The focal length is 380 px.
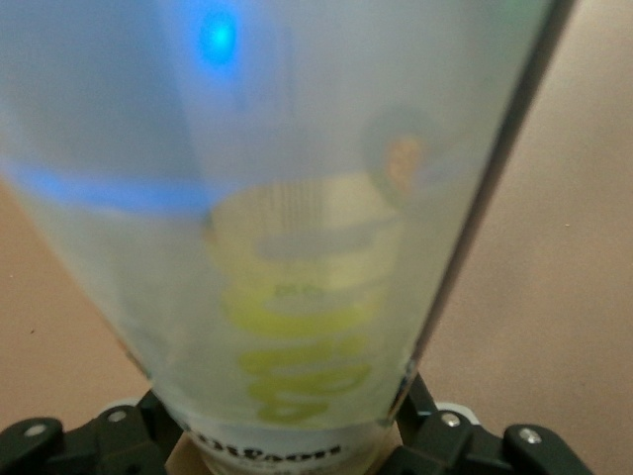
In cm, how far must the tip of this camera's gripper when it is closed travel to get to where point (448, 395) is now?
6.9

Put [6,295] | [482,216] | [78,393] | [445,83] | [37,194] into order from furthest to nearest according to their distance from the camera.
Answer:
[482,216] > [6,295] > [78,393] > [445,83] > [37,194]

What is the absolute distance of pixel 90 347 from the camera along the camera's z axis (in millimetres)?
183

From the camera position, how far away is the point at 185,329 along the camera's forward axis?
8.1 centimetres

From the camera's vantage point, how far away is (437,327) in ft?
0.63

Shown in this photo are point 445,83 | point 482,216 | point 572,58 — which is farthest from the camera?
point 572,58

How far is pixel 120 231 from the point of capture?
0.09m

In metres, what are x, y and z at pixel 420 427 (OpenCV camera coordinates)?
(0.030, 0.055, 0.113)

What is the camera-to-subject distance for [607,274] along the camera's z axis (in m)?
0.22

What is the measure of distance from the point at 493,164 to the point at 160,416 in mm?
266

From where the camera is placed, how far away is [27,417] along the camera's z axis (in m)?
0.16

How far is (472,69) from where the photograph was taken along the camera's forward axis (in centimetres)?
16.5

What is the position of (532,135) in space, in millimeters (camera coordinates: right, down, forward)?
(178, -89, 318)

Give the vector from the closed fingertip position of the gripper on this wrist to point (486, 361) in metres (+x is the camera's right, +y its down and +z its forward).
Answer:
(0.090, -0.005, 0.018)

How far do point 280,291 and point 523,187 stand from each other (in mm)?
251

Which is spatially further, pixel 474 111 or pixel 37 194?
pixel 474 111

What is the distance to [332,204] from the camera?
104 mm

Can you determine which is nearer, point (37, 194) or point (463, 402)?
point (37, 194)

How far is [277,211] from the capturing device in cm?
9.6

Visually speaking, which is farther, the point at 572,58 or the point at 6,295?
the point at 572,58

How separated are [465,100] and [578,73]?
33.8 cm

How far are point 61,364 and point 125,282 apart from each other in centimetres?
12.9

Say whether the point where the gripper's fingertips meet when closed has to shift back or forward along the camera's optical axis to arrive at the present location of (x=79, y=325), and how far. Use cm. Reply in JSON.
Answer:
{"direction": "forward", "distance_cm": 2.7}

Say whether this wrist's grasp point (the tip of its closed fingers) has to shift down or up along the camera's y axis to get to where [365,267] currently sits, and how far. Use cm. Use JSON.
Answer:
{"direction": "up", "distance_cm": 5.5}

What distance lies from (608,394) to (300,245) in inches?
6.72

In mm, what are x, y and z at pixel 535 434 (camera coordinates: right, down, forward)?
(57, 51, 101)

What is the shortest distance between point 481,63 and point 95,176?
0.16 m
